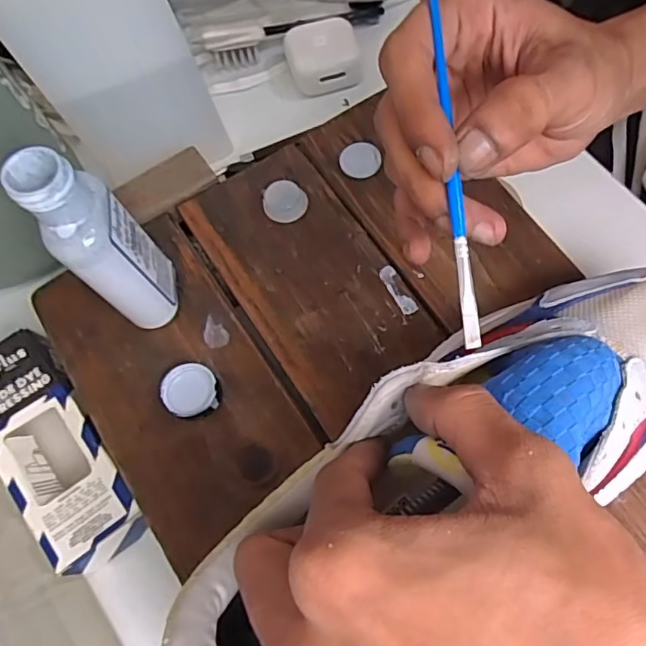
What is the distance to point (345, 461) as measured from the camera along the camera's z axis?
0.567 feet

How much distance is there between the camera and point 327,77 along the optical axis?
44.4 centimetres

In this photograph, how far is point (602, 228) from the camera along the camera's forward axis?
0.383 metres

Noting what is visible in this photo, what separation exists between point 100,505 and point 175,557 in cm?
5.5

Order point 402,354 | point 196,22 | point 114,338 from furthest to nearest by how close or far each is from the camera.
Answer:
point 196,22, point 114,338, point 402,354

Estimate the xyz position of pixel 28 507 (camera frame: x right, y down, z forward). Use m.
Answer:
(-0.156, 0.104, 0.327)

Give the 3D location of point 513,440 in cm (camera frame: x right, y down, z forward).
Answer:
(5.2, 3.3, 14.0)

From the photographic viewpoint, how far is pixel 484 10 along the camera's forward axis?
0.718 feet

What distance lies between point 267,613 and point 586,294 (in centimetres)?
20.8

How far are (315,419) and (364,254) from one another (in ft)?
0.354

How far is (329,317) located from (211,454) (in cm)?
10.2

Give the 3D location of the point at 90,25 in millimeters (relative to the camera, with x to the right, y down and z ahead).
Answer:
(-116, -154, 345)

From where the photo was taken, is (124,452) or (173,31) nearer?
(124,452)

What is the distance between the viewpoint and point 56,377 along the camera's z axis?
0.358m

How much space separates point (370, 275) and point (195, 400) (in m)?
0.124

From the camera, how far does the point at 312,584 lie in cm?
11.9

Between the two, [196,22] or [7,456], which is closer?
[7,456]

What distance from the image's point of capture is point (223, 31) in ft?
1.519

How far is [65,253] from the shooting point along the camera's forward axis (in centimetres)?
28.2

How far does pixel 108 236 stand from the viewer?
28.9cm

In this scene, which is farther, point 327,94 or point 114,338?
point 327,94

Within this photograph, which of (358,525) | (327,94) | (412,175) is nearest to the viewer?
(358,525)

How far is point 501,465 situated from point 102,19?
1.073 ft
